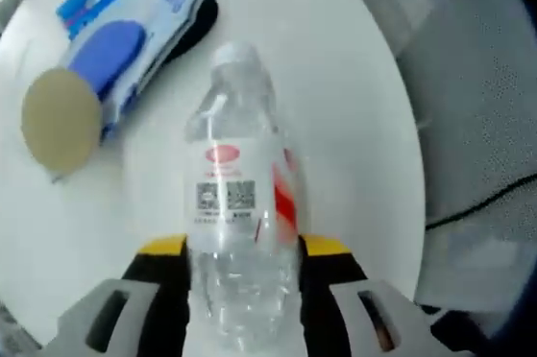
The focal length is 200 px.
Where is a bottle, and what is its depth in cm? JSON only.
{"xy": [239, 194], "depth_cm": 7.9}
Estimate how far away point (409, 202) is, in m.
0.13
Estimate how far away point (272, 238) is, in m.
0.08
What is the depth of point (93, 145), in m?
0.12
